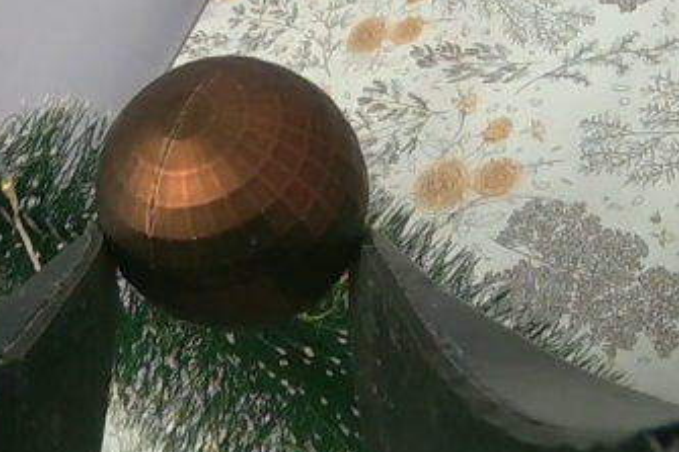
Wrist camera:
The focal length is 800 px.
[request] Quick one: is the copper ball ornament under 8 cm wide?
[reply] Yep.
[request] Give me the range from the camera to the copper ball ornament. (Unit: cm) Round it.
[reply] 12 cm.
